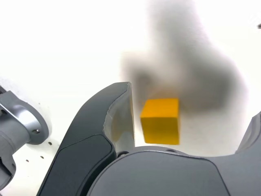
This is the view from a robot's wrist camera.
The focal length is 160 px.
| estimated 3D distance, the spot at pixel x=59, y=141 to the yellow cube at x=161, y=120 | 235mm |
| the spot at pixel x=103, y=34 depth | 184mm |
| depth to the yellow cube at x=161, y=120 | 170mm |
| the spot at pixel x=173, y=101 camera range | 192mm |
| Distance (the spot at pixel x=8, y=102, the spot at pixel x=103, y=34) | 217mm |
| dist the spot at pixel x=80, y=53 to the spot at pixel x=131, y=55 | 69mm |
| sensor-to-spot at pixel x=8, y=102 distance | 275mm |
